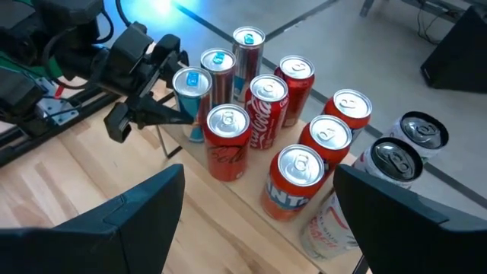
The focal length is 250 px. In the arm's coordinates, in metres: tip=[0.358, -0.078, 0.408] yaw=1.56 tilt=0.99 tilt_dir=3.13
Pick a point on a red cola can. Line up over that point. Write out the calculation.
Red cola can: pixel (294, 71)
Spot straight below the gripper: below the image
Offset right in the image: about 0.069 m
Offset up in the image: about 0.258 m
Image right, in the arm's axes = (cos(yaw), sin(yaw)) = (cos(1.56), sin(1.56)) = (0.011, 1.000)
Image up, in the arm's axes = (-sin(yaw), cos(yaw)) = (-1.000, 0.011)
Move = offset right * image right + offset up * image up = 0.069 * (0.011, 1.000) + 0.258 * (-1.000, 0.011) = (-0.257, 0.072) m
Goal = tip + move = (0.358, -0.078) + (-0.257, 0.072) = (0.101, -0.006) m
Distance to move = sqrt((-0.257)^2 + 0.072^2) = 0.267 m
Lined up already (within 0.02 m)? 0.267 >= 0.02, so no
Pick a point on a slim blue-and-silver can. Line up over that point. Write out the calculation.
Slim blue-and-silver can: pixel (192, 79)
Spot straight below the gripper: below the image
Offset right in the image: about -0.079 m
Offset up in the image: about 0.209 m
Image right, in the arm's axes = (cos(yaw), sin(yaw)) = (cos(1.56), sin(1.56)) = (0.011, 1.000)
Image up, in the arm's axes = (-sin(yaw), cos(yaw)) = (-1.000, 0.011)
Move = offset right * image right + offset up * image up = -0.079 * (0.011, 1.000) + 0.209 * (-1.000, 0.011) = (-0.210, -0.077) m
Goal = tip + move = (0.358, -0.078) + (-0.210, -0.077) = (0.148, -0.155) m
Distance to move = sqrt((-0.210)^2 + (-0.077)^2) = 0.224 m
Lined up already (within 0.02 m)? 0.224 >= 0.02, so no
